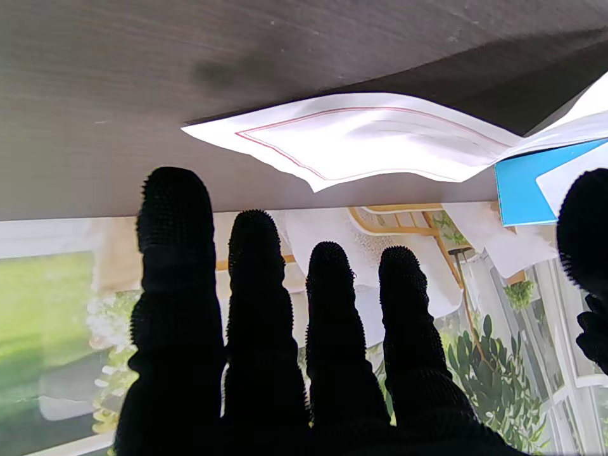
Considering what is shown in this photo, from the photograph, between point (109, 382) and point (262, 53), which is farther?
point (109, 382)

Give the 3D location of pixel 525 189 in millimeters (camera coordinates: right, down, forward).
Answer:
(188, -33, 283)

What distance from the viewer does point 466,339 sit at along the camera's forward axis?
0.630 m

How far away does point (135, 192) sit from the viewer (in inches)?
10.63

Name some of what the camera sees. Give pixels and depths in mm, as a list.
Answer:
- white label (603, 157): 242 mm

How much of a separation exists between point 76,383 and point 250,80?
35.5 centimetres

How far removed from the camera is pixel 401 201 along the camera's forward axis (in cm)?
62.9

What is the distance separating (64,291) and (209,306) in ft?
1.081

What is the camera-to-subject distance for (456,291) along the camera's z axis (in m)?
0.663

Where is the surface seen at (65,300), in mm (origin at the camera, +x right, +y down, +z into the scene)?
(-231, 70, 348)

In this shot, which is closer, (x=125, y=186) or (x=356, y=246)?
(x=125, y=186)

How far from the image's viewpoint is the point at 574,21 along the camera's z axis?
0.294 feet

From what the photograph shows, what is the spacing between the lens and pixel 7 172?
0.183m

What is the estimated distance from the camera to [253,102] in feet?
0.407

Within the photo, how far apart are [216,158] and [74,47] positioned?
4.45 inches

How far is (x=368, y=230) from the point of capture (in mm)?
579

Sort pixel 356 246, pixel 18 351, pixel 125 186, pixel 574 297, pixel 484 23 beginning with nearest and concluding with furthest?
pixel 484 23
pixel 125 186
pixel 18 351
pixel 356 246
pixel 574 297

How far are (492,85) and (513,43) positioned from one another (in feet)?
0.103
